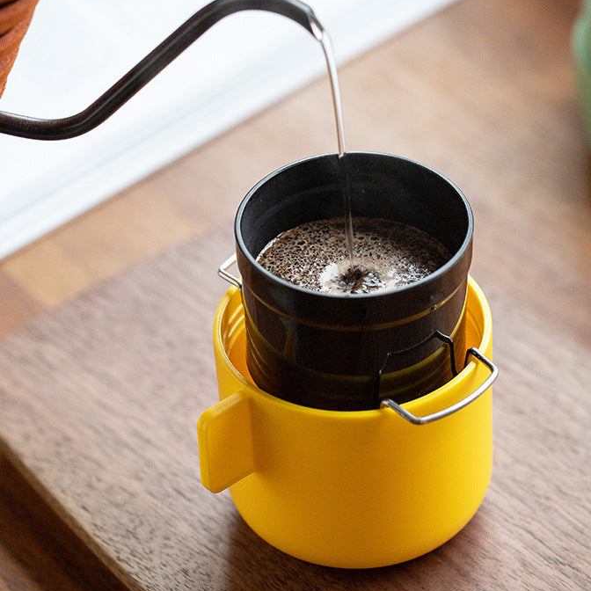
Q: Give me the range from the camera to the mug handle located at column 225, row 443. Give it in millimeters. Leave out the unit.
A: 502
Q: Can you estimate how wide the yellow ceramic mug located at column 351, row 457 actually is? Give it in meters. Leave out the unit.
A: 0.095
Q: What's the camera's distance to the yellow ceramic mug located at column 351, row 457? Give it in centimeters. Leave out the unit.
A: 49.5
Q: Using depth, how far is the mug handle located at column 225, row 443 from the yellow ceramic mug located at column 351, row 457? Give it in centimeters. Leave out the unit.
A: 4.1
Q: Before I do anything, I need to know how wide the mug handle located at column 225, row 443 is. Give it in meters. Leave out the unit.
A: 0.018
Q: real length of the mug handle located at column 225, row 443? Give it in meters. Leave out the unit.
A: 0.031
